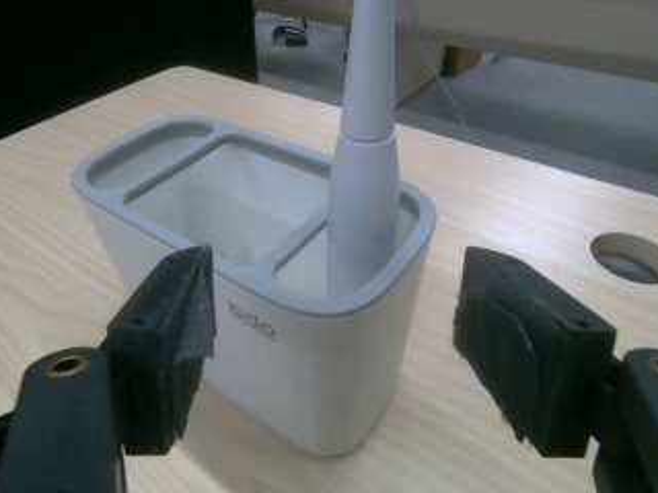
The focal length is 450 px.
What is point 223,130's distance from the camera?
21.4 cm

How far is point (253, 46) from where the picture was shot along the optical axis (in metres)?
1.324

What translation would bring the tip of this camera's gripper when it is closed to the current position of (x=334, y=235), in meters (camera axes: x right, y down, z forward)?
(0.001, -0.010, 0.041)

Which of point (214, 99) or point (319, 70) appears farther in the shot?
point (319, 70)

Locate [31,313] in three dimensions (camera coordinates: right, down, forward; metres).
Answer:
(-0.190, 0.043, 0.271)

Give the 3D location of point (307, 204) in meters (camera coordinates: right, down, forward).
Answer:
(-0.011, -0.020, 0.216)

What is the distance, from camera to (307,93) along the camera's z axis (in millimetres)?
1917

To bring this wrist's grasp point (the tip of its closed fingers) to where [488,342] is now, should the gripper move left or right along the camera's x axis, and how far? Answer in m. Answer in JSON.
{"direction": "right", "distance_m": 0.030}

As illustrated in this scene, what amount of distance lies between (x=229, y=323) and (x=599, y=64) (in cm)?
152.1

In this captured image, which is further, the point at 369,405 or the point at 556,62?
the point at 556,62

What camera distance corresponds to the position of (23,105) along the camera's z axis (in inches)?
32.95

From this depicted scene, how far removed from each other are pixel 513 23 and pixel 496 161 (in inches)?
47.47

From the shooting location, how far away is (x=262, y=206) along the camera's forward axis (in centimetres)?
23.7

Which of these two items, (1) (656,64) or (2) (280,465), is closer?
(2) (280,465)

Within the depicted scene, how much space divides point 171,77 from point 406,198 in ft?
1.584

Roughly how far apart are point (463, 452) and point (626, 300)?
0.152m

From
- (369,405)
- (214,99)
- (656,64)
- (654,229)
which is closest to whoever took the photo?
(369,405)

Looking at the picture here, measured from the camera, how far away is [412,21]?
1.515m

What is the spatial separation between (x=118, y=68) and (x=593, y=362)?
44.82 inches

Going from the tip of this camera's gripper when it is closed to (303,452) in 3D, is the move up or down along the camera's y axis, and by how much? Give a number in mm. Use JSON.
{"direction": "down", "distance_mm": 92}

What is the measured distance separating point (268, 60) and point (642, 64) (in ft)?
5.093

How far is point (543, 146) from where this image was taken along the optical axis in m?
1.655

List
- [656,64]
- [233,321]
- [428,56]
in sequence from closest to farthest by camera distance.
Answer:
1. [233,321]
2. [656,64]
3. [428,56]

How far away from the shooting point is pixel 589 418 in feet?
0.234

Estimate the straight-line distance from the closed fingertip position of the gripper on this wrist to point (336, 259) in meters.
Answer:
0.045

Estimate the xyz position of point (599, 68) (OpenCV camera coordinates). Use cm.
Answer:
(77.5, -51.3, 134.1)

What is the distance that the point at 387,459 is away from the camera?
0.210 m
